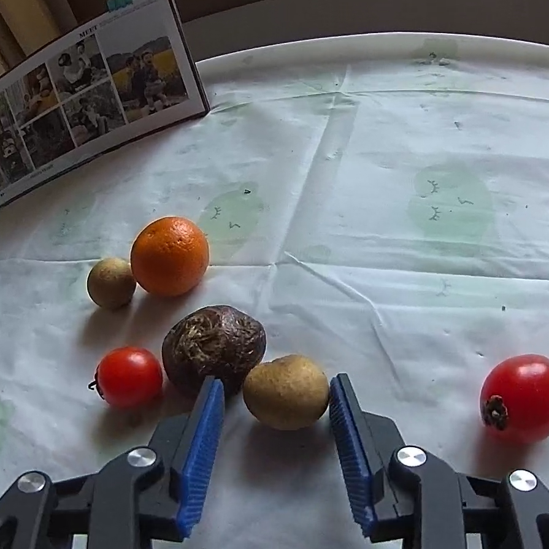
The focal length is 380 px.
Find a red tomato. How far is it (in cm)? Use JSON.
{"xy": [523, 395], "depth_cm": 8.5}
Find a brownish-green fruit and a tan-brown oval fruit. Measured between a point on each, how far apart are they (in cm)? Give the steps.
Brownish-green fruit: pixel (216, 340), depth ≈ 12.9 cm
Tan-brown oval fruit: pixel (284, 392), depth ≈ 11.1 cm
Gap in the image plane ≈ 2.7 cm
Depth gap = 12.9 − 11.1 = 1.8 cm
Distance = √(gap in the image plane² + depth gap²) = √(2.7² + 1.8²) = 3.2 cm
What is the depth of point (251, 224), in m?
0.198
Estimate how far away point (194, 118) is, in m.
0.323
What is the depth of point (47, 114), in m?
0.313
